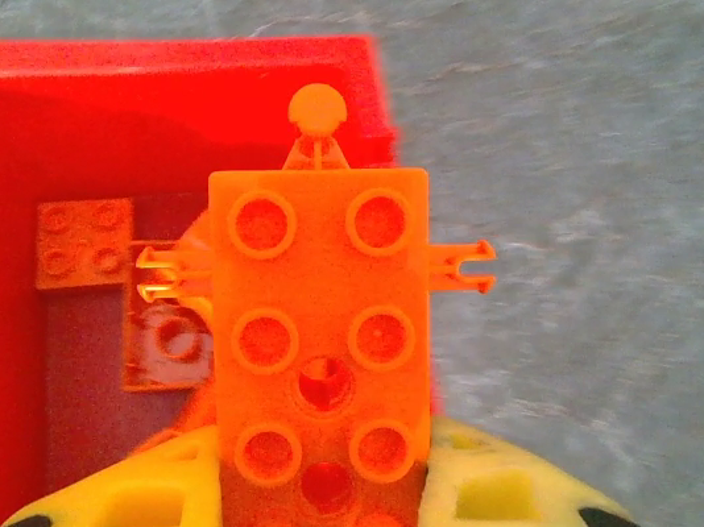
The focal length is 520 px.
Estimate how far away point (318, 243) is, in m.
0.071
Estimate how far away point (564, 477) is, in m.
0.070
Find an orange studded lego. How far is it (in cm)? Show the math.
Location: (82, 235)
Edges: (37, 244), (128, 244)
Size in pixels = 128 - 37 = 91 px
Physical size ≈ 3.0 cm
Distance from the camera = focal length · physical size / size in pixels = 520 · 3.0 / 91 = 17.1 cm
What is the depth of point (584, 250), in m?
0.220
